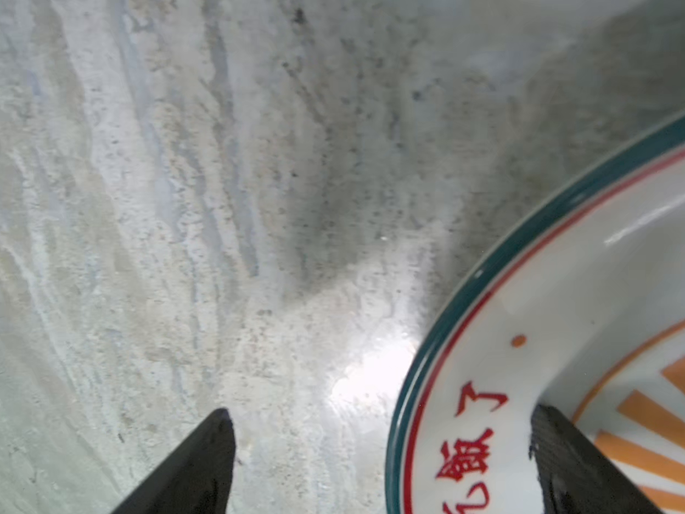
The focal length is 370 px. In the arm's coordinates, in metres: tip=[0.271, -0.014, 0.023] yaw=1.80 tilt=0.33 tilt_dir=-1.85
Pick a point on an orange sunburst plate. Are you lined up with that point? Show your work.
Orange sunburst plate: pixel (664, 246)
Where the gripper would land: (393, 377)
Offset right in the picture ≈ 0.057 m
Offset up in the picture ≈ 0.049 m
Picture right, in the arm's axes = (cos(yaw), sin(yaw)) = (cos(1.80), sin(1.80)) = (-0.227, 0.974)
Picture up, in the arm's axes = (-sin(yaw), cos(yaw)) = (-0.974, -0.227)
Move = offset right · picture right + offset up · picture up = 0.057 · (-0.227, 0.974) + 0.049 · (-0.974, -0.227) = (-0.061, 0.044) m
New position = tip + move = (0.271, -0.014) + (-0.061, 0.044) = (0.210, 0.030) m
Distance to move = √((-0.061)² + 0.044²) = 0.075 m
Lined up (within 0.02 m)? 0.075 ≥ 0.02, so no
